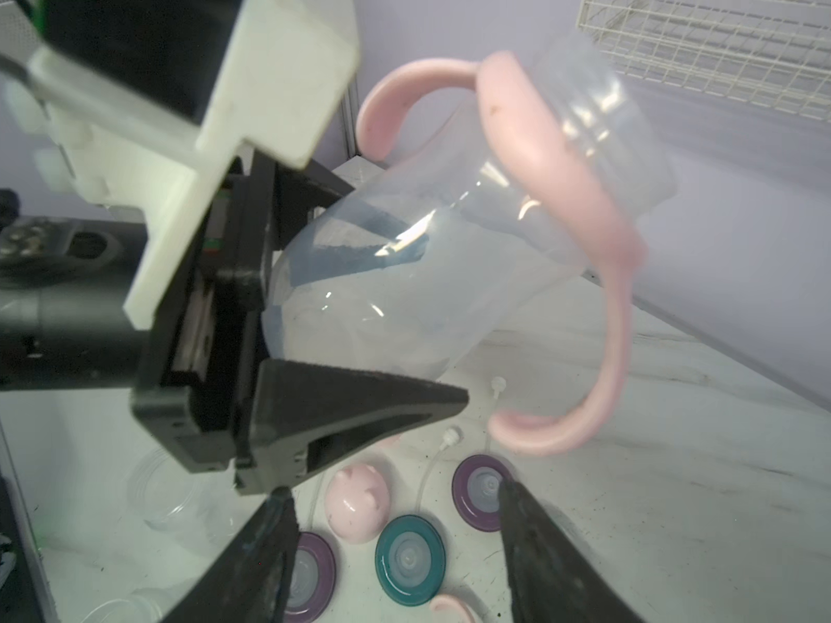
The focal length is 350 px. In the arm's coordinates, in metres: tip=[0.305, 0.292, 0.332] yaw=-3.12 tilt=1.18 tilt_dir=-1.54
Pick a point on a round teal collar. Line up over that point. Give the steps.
Round teal collar: pixel (409, 559)
Going straight down, the gripper lands at: (403, 592)
Offset right in the picture ~ 0.005 m
Offset up in the picture ~ 0.023 m
Picture right, in the arm's axes = (cos(yaw), sin(yaw)) = (cos(-3.12), sin(-3.12)) = (-1.000, -0.022)
Picture up, in the arm's axes = (-sin(yaw), cos(yaw)) = (0.022, -1.000)
Move = offset right * picture right + offset up * picture up = 0.005 * (-1.000, -0.022) + 0.023 * (0.022, -1.000) = (-0.004, -0.023) m
Target = tip + move = (0.305, 0.292) + (-0.004, -0.023) = (0.301, 0.269) m
Length of the move = sqrt((-0.004)**2 + (-0.023)**2) = 0.023 m
Lined up to begin with (within 0.02 m)? 0.023 >= 0.02, so no
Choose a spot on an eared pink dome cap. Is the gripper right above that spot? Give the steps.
Eared pink dome cap: pixel (357, 507)
Going straight down, the gripper lands at: (403, 592)
Offset right in the picture ~ -0.044 m
Offset up in the picture ~ 0.059 m
Picture right, in the arm's axes = (cos(yaw), sin(yaw)) = (cos(-3.12), sin(-3.12)) = (-1.000, -0.022)
Picture up, in the arm's axes = (-sin(yaw), cos(yaw)) = (0.022, -1.000)
Move = offset right * picture right + offset up * picture up = -0.044 * (-1.000, -0.022) + 0.059 * (0.022, -1.000) = (0.045, -0.058) m
Target = tip + move = (0.305, 0.292) + (0.045, -0.058) = (0.350, 0.234) m
Length of the move = sqrt(0.045**2 + (-0.058)**2) = 0.073 m
Lined up (within 0.02 m)? 0.073 >= 0.02, so no
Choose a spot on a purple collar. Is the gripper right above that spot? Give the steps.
Purple collar: pixel (481, 494)
Going straight down, the gripper lands at: (403, 592)
Offset right in the picture ~ 0.082 m
Offset up in the picture ~ 0.076 m
Picture right, in the arm's axes = (cos(yaw), sin(yaw)) = (cos(-3.12), sin(-3.12)) = (-1.000, -0.022)
Picture up, in the arm's axes = (-sin(yaw), cos(yaw)) = (0.022, -1.000)
Move = offset right * picture right + offset up * picture up = 0.082 * (-1.000, -0.022) + 0.076 * (0.022, -1.000) = (-0.080, -0.078) m
Target = tip + move = (0.305, 0.292) + (-0.080, -0.078) = (0.225, 0.214) m
Length of the move = sqrt((-0.080)**2 + (-0.078)**2) = 0.112 m
Lined up (within 0.02 m)? 0.112 >= 0.02, so no
